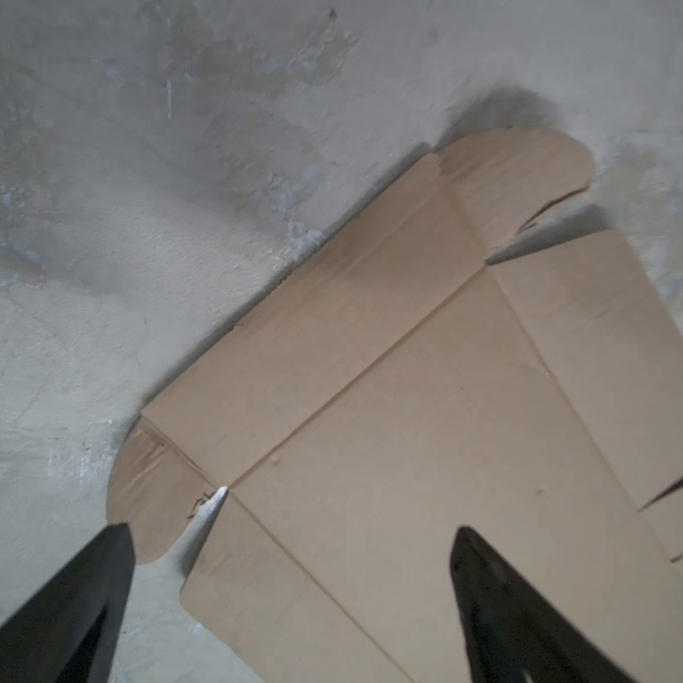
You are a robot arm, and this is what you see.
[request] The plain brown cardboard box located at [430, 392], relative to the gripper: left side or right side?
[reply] It's right for the plain brown cardboard box located at [430, 392].
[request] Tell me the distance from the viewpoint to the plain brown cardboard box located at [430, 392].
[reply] Estimated at 16.6 centimeters.
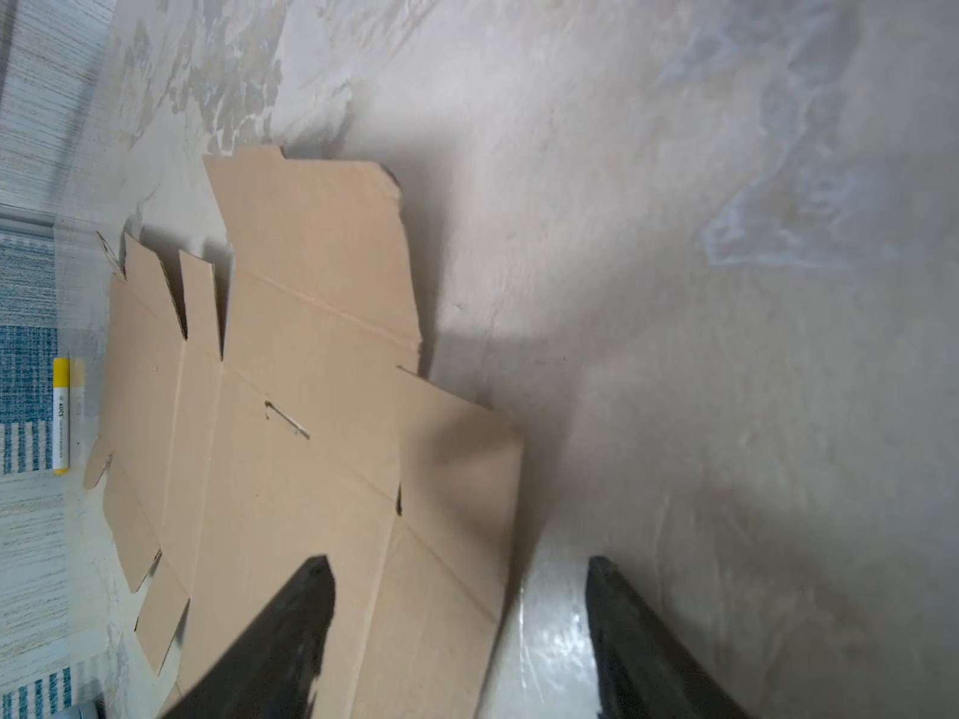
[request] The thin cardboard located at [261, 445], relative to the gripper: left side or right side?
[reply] It's left for the thin cardboard located at [261, 445].
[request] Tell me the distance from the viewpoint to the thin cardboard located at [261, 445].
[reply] Estimated at 19.8 centimeters.
